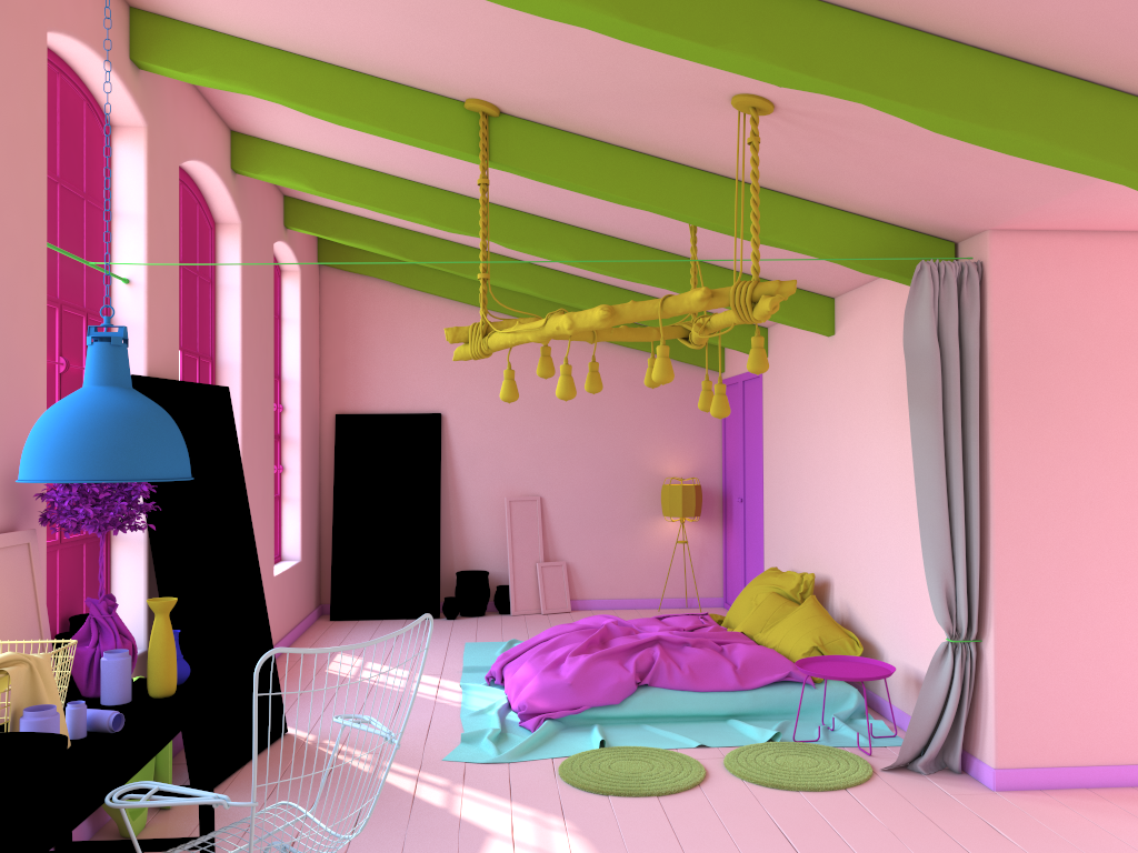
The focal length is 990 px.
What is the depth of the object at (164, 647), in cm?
393.1
